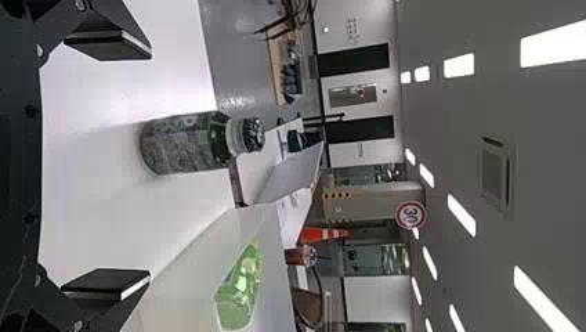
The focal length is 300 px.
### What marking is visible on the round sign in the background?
The round sign bears the number 30 inside a red border.

### depth of the grey ceiling @ <456, 125>
Roughly 4.82 meters.

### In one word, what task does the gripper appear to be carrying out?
Grasping

### Is the separation between the spot at pixel <476, 43> and the camera under 7 meters? Return a boolean.
true

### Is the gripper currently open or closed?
The gripper is open, with its two jaws held wide apart.

### Now determine: the spot at pixel <466, 253> or the spot at pixel <547, 206>, which is farther from the camera?
the spot at pixel <466, 253>

